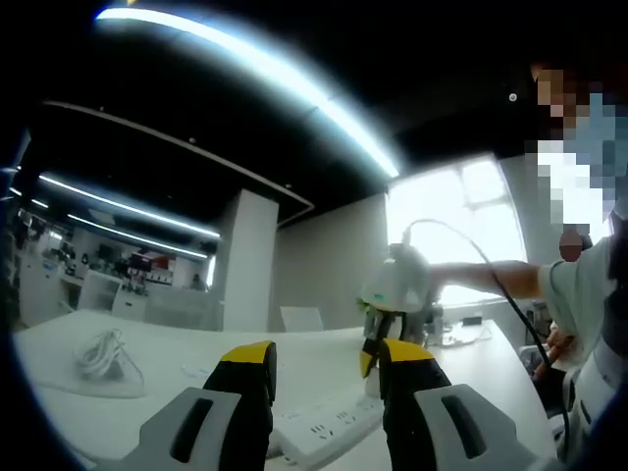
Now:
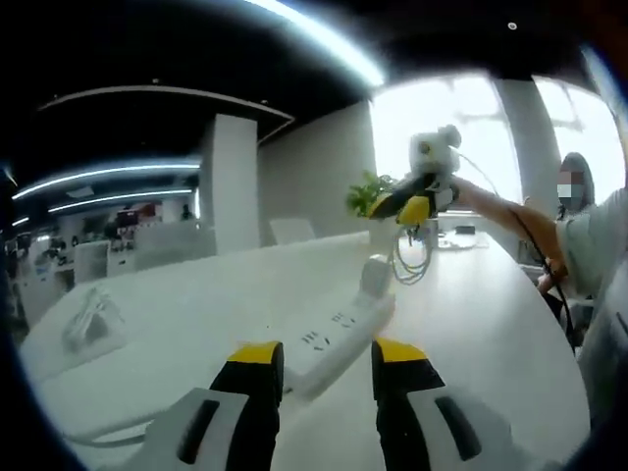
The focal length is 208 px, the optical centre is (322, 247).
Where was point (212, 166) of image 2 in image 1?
[232, 238]
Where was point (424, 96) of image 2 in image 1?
[436, 187]
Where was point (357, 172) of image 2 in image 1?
[370, 267]
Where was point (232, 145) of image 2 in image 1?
[252, 224]
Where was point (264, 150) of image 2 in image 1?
[282, 234]
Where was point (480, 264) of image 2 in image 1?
[480, 359]
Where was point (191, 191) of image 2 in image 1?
[207, 258]
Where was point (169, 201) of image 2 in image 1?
[183, 260]
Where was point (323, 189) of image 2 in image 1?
[335, 280]
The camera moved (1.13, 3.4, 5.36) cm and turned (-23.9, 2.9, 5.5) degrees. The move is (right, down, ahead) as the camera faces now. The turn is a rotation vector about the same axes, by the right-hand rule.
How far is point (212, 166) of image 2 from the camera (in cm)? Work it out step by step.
Match in image 1: (232, 238)
Lens distortion: too large to triangulate
Depth ≈ 234.5 cm
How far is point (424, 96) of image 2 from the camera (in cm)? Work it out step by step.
Match in image 1: (436, 187)
Lens distortion: too large to triangulate
Depth ≈ 170.5 cm
